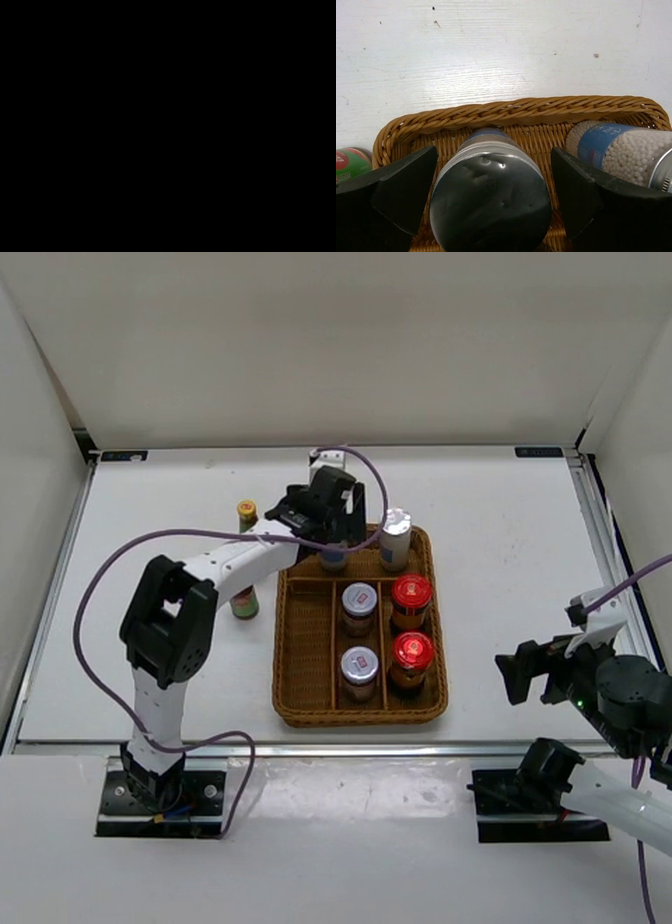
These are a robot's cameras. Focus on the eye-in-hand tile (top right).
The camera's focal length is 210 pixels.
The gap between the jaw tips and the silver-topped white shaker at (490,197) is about 6.1 centimetres.
